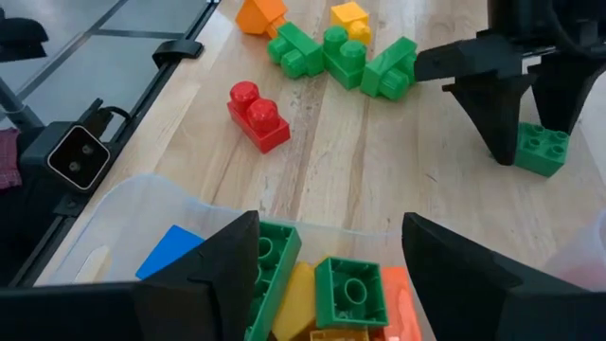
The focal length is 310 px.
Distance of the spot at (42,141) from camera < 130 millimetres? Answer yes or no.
No.
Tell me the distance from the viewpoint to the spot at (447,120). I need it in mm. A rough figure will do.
Approximately 285 millimetres.
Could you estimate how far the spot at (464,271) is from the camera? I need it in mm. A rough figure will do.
Approximately 70 millimetres.
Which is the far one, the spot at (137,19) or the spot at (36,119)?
The spot at (137,19).
